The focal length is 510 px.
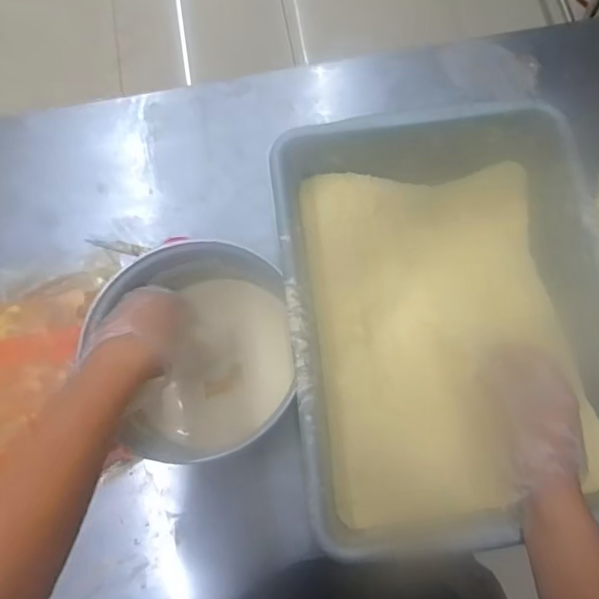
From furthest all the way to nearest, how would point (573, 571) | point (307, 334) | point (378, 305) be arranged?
point (378, 305)
point (307, 334)
point (573, 571)

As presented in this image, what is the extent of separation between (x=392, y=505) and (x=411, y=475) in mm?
38

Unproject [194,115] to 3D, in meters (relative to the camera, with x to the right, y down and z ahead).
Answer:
(-0.149, -0.270, 0.775)

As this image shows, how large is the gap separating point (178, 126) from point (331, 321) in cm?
40.5

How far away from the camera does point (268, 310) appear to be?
25.21 inches

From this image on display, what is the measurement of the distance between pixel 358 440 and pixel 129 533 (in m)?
0.30

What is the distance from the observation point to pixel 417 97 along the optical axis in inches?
32.01

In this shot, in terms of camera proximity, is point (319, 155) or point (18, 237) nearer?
point (319, 155)

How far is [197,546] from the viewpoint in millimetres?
623

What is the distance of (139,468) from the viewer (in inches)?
25.41

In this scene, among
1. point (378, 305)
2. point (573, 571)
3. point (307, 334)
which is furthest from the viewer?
point (378, 305)

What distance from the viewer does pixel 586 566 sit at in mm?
375

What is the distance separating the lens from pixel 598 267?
50.0 centimetres

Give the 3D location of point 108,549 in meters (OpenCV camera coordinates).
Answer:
(-0.216, 0.288, 0.612)

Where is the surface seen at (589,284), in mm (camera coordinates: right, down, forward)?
(310, -17, 509)

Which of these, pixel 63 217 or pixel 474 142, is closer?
pixel 474 142

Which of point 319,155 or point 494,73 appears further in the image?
point 494,73

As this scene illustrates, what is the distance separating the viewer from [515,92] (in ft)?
2.40

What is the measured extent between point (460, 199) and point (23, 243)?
596 mm

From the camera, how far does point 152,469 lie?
2.116 ft

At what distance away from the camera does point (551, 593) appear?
38.9cm

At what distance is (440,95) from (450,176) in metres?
0.21

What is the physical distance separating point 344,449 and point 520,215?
37.5cm
